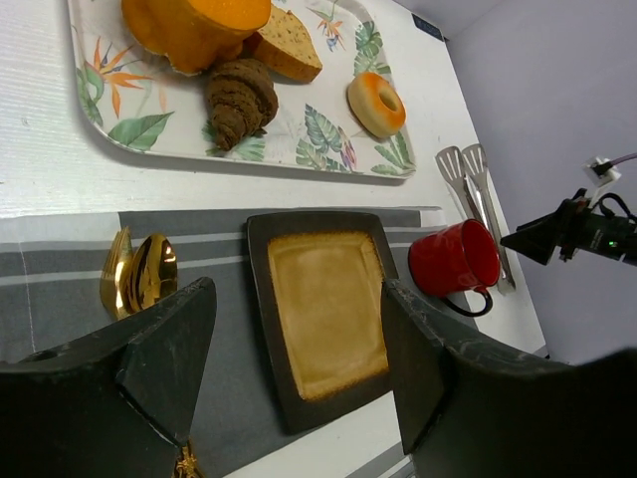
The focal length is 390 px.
Counting pixel columns from the left edge, does the red cup come before the middle column?
No
Which vertical line of a 3x3 composition grid lies closer to the red cup: left or right?
Right
With only the camera's flash as light, would the cutlery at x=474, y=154 receive less flash light than the red cup?
Yes
Which edge should a side-to-side scan start from, right or left, if the doughnut is meant to come ahead of the cutlery?
Left
In a Cartesian frame with y pointing up over the image, would subtracting the y of the doughnut from the y of the red cup give a negative or positive number?
Negative
Scanning the photo from top to bottom, do you reach the red cup before the doughnut?
No
